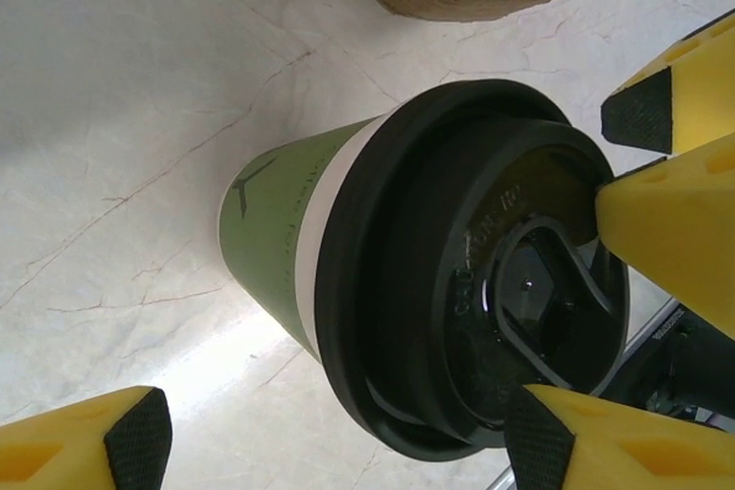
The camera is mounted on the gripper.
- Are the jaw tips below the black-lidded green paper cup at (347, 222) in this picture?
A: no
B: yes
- B
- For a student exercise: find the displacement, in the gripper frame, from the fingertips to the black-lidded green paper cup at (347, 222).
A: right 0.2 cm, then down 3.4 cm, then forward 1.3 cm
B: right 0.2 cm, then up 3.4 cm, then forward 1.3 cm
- B
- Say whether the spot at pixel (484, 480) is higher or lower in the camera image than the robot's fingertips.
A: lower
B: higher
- A
